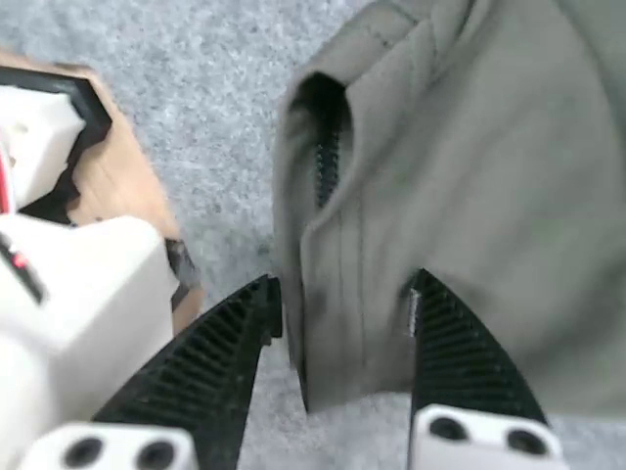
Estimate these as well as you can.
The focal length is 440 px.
From where the camera stands, is pixel [562, 167] or pixel [375, 398] closer?
Options: pixel [375, 398] | pixel [562, 167]
=> pixel [562, 167]
How much distance separates the camera from pixel [263, 263]?
Options: 7 cm | 14 cm | 26 cm
=> 14 cm
How far does pixel [425, 63] lie from the point of view of this shot?
Options: 3 cm | 19 cm | 6 cm | 10 cm
=> 10 cm
Range to pixel [225, 85]?
Options: 12 cm | 22 cm
=> 12 cm
please estimate depth for pixel [595, 281]
Options: 2 cm | 6 cm | 12 cm | 3 cm
=> 12 cm
Estimate depth: pixel [548, 389].
Options: 13 cm | 5 cm | 8 cm
=> 13 cm
Next, the distance between pixel [595, 281] and pixel [562, 167].
Options: 2 cm | 3 cm
=> 3 cm
